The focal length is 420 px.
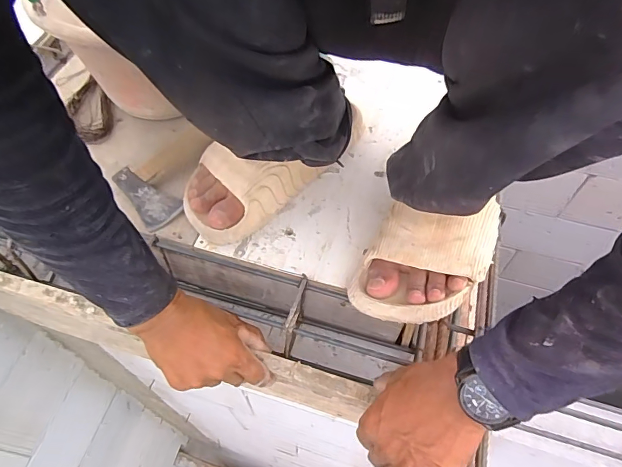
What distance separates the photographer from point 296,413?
72.9 centimetres

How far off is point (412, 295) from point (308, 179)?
0.740 ft

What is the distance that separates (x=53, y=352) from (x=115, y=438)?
477 millimetres

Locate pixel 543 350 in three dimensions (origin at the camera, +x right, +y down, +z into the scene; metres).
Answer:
(0.151, 0.077, 0.270)

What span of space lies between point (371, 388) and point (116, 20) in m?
0.379

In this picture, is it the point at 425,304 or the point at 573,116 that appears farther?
the point at 425,304

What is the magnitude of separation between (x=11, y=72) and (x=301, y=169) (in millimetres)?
338

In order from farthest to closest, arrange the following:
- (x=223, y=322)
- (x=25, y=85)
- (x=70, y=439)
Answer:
(x=70, y=439), (x=223, y=322), (x=25, y=85)

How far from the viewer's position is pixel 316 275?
48.9cm

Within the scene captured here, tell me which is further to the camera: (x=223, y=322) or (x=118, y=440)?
(x=118, y=440)

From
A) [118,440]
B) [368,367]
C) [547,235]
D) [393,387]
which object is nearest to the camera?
[393,387]

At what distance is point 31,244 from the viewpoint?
302mm

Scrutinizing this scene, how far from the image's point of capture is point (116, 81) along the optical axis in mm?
578

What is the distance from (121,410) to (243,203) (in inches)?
37.44

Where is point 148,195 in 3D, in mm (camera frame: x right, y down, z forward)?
(-209, -46, 544)

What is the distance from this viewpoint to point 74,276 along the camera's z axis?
33.8 cm

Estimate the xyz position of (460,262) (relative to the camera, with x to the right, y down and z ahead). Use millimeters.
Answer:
(152, 32, 433)

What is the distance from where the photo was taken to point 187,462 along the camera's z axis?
167.1 cm

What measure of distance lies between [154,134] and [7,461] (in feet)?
2.323

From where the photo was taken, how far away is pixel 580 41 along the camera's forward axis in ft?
0.594

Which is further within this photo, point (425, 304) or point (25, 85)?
point (425, 304)

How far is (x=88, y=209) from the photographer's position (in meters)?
0.319

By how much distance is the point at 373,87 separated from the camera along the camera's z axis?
69.8 centimetres
